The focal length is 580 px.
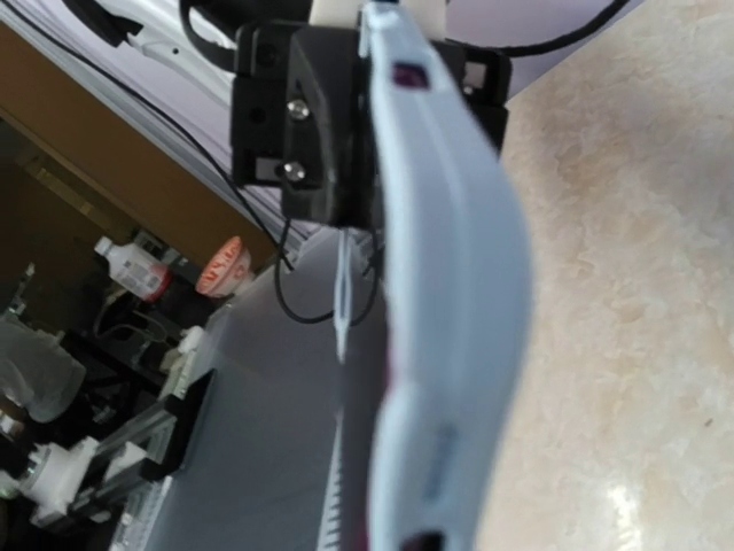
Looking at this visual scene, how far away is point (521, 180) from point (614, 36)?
204 millimetres

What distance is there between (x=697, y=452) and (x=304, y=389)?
0.407 meters

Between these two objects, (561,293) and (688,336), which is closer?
(688,336)

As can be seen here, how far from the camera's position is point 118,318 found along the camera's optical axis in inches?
131.58

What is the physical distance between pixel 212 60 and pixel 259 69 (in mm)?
190

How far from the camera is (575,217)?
0.440 m

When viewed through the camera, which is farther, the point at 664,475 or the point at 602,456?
the point at 602,456

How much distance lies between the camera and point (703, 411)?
0.878ft

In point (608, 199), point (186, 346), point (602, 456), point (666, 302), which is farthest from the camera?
point (186, 346)

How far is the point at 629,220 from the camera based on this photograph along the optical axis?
0.392m

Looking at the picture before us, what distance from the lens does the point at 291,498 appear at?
49.0 centimetres

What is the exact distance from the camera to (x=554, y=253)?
1.424 ft

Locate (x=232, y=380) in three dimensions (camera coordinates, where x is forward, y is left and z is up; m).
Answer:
(0.760, 0.171, -0.139)

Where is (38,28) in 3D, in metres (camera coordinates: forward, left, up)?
(0.696, 0.437, 0.335)

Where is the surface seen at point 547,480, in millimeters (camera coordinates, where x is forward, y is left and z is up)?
(315, -106, -117)

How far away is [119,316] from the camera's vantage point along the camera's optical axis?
3.351 m

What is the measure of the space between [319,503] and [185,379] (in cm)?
50.2

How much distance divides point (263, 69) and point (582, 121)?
0.409m

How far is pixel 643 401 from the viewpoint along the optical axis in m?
0.299

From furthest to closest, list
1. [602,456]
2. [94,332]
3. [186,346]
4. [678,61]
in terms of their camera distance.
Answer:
[94,332], [186,346], [678,61], [602,456]

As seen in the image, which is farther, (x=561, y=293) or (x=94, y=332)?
(x=94, y=332)

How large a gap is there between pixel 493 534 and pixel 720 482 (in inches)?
5.21

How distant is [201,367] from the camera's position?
0.890 metres
